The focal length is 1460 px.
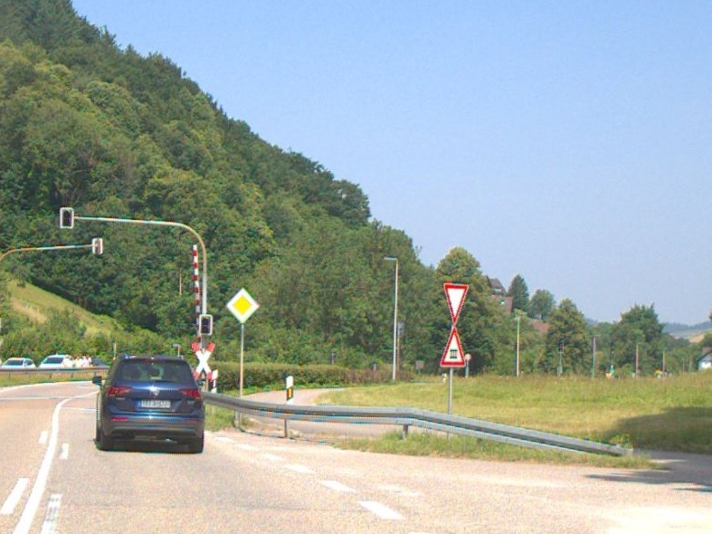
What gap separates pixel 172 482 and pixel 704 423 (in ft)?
48.9

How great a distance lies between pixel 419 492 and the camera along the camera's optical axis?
61.4 feet

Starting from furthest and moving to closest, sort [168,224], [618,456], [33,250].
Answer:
1. [33,250]
2. [168,224]
3. [618,456]

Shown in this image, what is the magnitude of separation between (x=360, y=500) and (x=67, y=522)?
4212 mm

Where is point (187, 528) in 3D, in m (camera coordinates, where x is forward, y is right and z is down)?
(13.65, -1.58, 2.35)

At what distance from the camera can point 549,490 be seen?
19.6 meters

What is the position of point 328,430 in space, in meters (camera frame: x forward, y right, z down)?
(32.19, -0.61, 3.43)

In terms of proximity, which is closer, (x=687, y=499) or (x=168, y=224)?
(x=687, y=499)

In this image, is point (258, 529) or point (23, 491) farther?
point (23, 491)

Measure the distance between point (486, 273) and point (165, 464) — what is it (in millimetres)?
8442

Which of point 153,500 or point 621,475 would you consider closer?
point 153,500

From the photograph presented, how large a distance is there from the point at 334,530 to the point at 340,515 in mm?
1562

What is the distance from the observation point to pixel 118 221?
159ft

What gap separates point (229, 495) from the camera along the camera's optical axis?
56.2 ft

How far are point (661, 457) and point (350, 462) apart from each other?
607 cm

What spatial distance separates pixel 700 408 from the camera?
32.6 m

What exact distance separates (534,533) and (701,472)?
376 inches

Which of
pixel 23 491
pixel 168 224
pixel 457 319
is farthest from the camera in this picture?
pixel 168 224

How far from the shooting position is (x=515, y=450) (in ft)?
85.4

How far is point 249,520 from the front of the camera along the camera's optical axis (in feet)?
47.5

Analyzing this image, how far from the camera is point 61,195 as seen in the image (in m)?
48.2

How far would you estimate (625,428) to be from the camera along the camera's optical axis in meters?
30.7

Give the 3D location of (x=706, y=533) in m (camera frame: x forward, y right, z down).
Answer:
(15.34, 3.58, 2.61)
